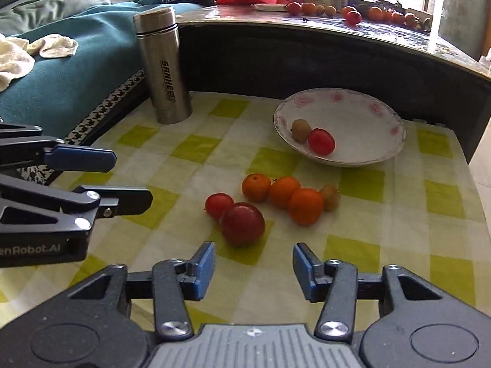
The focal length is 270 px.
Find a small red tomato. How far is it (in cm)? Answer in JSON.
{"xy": [218, 205], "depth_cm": 27.0}
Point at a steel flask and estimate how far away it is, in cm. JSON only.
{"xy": [164, 66], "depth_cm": 35.8}
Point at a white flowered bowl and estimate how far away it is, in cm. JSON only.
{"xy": [379, 136], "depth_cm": 34.8}
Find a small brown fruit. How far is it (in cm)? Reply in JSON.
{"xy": [300, 130], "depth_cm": 34.3}
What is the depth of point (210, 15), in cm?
45.1
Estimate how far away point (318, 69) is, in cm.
39.5
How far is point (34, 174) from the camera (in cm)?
28.8
